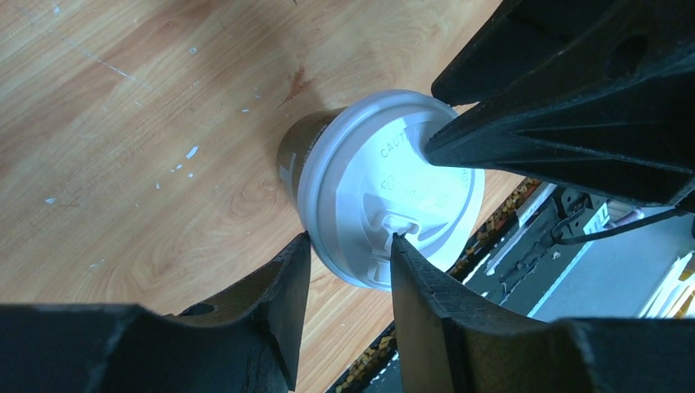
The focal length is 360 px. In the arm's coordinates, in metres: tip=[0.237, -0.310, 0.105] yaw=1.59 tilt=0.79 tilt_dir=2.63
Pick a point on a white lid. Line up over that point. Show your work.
White lid: pixel (385, 176)
Spot straight below the gripper: (350, 241)
Error right in the picture ≈ 0.009 m
Error up in the picture ≈ 0.029 m
Picture right, in the arm's axes = (cos(yaw), sin(yaw)) = (cos(1.59), sin(1.59)) = (-0.019, 1.000)
Picture up, in the arm's axes = (-sin(yaw), cos(yaw)) = (-1.000, -0.019)
Move = error right · picture right + error up · picture up = 0.009 · (-0.019, 1.000) + 0.029 · (-1.000, -0.019) = (-0.029, 0.008) m
Target = tip + move = (0.237, -0.310) + (-0.029, 0.008) = (0.208, -0.302) m
Length of the move = √((-0.029)² + 0.008²) = 0.030 m
Lined up before moving (within 0.02 m)? 0.030 ≥ 0.02, so no
